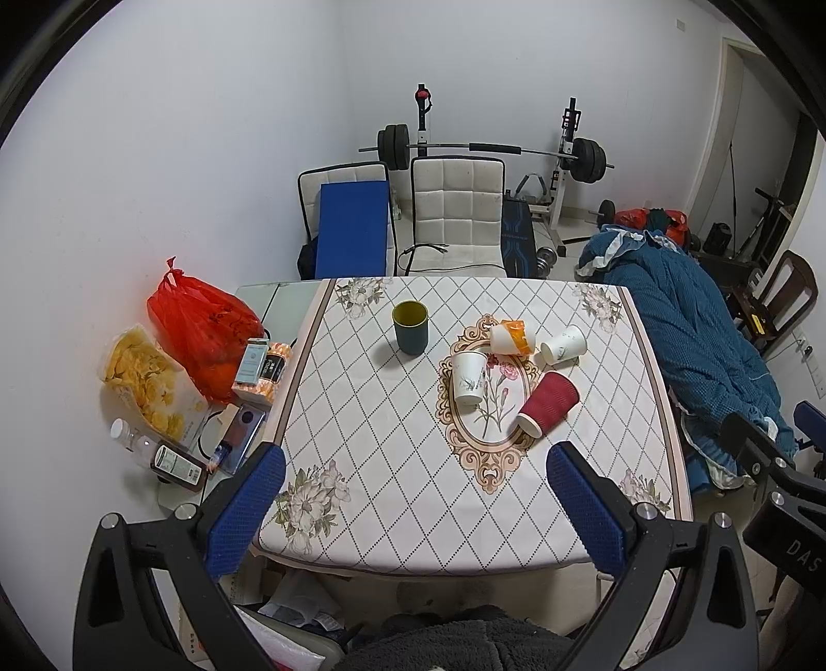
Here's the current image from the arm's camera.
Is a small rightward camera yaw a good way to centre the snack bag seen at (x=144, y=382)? No.
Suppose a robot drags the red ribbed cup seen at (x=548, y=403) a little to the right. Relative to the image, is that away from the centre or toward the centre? Away from the centre.
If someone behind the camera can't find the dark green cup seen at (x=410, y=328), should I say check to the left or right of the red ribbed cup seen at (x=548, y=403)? Left.
